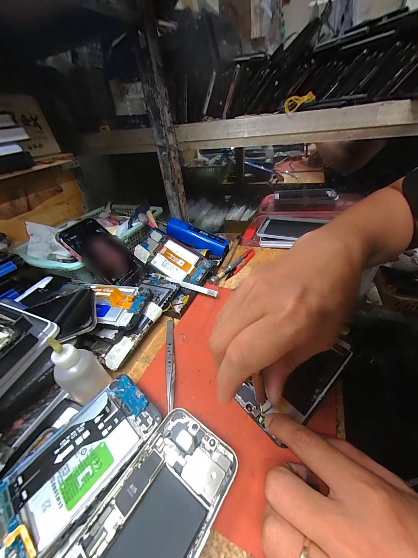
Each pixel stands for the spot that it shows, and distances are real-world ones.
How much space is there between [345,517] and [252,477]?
7.4 cm

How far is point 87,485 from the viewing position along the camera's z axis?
0.533 ft

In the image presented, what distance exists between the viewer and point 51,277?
377mm

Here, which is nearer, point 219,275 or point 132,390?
point 132,390

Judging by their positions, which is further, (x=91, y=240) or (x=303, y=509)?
(x=91, y=240)

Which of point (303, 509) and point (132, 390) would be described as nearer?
point (303, 509)

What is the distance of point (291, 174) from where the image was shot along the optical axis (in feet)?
2.736

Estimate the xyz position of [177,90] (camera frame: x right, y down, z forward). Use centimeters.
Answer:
(-5.6, -33.4, 38.0)

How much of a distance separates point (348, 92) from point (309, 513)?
48.5 cm

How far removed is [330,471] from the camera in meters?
0.136

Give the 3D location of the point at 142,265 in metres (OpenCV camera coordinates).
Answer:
(-0.121, -0.025, 0.391)

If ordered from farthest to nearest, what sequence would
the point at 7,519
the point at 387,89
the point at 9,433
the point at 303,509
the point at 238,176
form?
the point at 238,176
the point at 387,89
the point at 9,433
the point at 7,519
the point at 303,509

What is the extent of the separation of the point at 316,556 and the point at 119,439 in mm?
151

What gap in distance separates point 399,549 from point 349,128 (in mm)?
406

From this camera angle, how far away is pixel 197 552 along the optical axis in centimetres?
13.3

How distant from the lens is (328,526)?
11.8cm

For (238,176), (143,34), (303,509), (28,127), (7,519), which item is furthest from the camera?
(238,176)

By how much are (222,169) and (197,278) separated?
621mm

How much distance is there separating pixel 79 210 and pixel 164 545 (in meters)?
0.560

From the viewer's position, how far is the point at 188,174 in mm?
822

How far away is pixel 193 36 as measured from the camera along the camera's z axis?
31.9 centimetres

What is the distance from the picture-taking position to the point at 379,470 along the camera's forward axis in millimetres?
150

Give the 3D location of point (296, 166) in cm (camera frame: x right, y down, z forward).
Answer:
(36.3, -46.6, 88.9)
